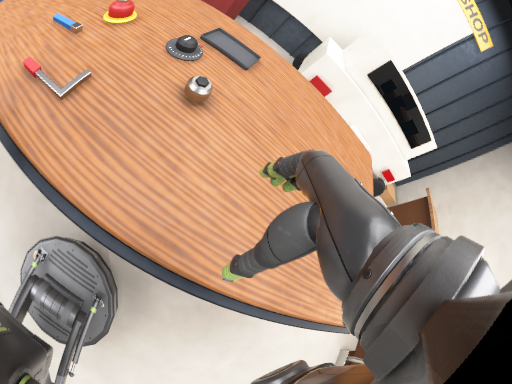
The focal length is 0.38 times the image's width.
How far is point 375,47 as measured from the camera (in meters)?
1.18

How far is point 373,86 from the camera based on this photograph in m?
1.46

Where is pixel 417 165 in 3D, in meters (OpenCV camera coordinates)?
(3.720, -0.610, 3.337)

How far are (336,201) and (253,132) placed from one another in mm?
470

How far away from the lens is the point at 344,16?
5.817 feet

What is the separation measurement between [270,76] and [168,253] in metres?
0.70

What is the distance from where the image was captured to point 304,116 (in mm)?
706

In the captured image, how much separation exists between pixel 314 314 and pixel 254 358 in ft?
3.51

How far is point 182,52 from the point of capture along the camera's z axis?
1.453 ft

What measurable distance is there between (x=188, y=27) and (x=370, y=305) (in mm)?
840

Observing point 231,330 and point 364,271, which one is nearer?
point 364,271

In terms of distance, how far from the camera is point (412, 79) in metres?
2.09

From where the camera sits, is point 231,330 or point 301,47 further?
point 301,47

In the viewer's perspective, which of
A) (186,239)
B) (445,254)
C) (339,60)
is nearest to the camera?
(445,254)

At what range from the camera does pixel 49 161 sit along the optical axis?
0.696 ft

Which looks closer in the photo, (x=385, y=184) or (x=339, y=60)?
(x=339, y=60)

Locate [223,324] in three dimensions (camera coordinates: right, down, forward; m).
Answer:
(-0.211, 0.862, 1.042)

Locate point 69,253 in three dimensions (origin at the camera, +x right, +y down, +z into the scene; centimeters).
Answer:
(-79.3, 26.2, 51.8)

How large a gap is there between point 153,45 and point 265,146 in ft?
1.55

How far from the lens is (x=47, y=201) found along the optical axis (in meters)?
0.63

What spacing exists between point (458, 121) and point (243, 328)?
4.66 m

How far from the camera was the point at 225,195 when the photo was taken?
1.377 ft

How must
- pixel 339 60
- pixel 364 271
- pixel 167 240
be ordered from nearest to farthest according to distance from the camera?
pixel 364 271 → pixel 167 240 → pixel 339 60
